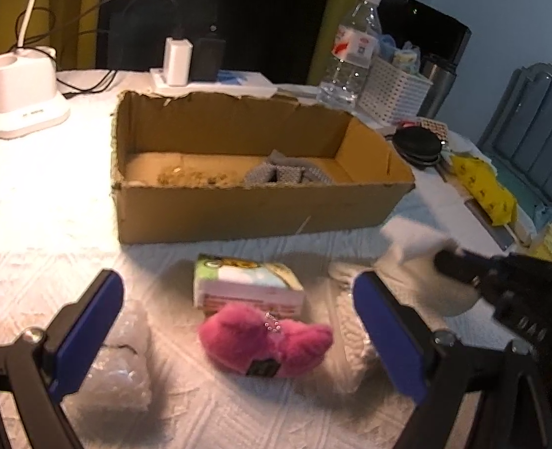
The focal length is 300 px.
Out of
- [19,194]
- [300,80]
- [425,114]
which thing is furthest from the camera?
[300,80]

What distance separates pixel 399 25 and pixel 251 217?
187.4 cm

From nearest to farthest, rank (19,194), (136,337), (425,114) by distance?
(136,337) → (19,194) → (425,114)

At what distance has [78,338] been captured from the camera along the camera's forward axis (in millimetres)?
71

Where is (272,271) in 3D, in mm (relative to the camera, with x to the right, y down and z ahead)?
(-2, 30, 189)

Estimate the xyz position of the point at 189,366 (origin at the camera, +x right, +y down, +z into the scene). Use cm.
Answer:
(-4.9, 8.7, 16.2)

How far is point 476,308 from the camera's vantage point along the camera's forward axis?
272 mm

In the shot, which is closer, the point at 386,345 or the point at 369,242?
the point at 386,345

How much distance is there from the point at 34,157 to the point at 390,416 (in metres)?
0.379

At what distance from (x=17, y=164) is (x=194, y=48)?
0.264 m

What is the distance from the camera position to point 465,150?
0.484m

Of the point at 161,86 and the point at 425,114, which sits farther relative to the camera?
the point at 425,114

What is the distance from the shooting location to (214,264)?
0.582 ft

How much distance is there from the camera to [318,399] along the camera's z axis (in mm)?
172

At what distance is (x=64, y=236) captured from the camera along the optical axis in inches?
7.24

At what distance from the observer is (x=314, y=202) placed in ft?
0.738

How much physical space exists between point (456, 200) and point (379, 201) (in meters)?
0.253

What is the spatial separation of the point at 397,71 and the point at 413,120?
4.03 inches

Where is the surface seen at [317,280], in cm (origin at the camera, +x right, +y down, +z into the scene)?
(3.4, 4.5, 24.0)

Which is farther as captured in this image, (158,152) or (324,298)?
(158,152)

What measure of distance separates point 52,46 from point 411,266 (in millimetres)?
644

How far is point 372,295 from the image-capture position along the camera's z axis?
104 mm

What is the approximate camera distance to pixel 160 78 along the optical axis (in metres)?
0.357
